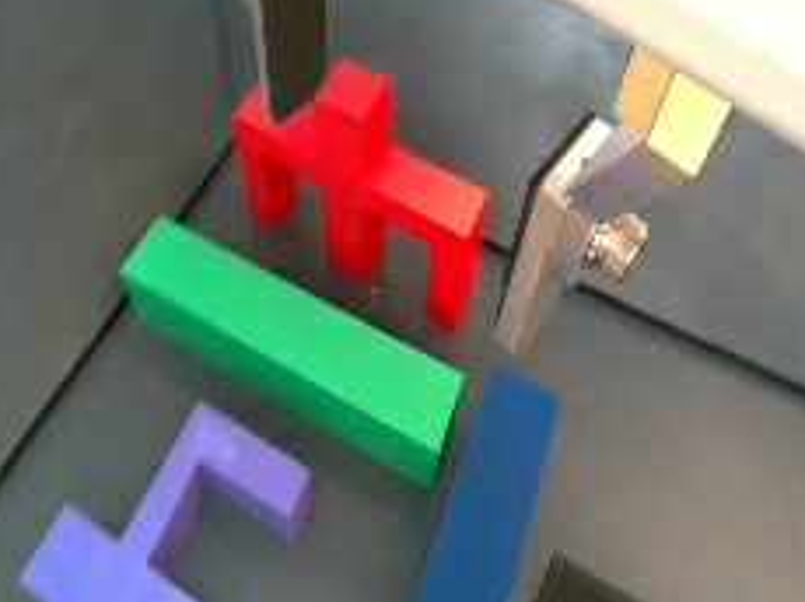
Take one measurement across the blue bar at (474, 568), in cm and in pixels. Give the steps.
Actual span: about 3.5 cm
Edge pixels: (433, 555), (513, 581)
Apparent span = sqrt((513 - 433)^2 + (581 - 555)^2) = 84 px
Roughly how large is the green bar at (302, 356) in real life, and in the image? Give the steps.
Actual span: about 19.7 cm
Edge pixels: (126, 263), (445, 431)
Apparent span = sqrt((445 - 126)^2 + (431 - 263)^2) = 361 px
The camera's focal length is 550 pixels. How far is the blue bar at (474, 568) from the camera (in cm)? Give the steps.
Distance from the camera = focal length * actual span / apparent span = 550 * 3.5 / 84 = 22.9 cm
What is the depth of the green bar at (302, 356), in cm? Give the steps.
Distance from the camera = focal length * actual span / apparent span = 550 * 19.7 / 361 = 30.0 cm
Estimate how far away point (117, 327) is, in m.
0.346
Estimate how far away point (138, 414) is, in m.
0.318
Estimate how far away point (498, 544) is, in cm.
24.5
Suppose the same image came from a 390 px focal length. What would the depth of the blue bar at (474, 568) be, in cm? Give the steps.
Distance from the camera = focal length * actual span / apparent span = 390 * 3.5 / 84 = 16.2 cm
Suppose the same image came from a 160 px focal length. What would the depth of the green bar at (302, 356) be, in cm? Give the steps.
Distance from the camera = focal length * actual span / apparent span = 160 * 19.7 / 361 = 8.7 cm
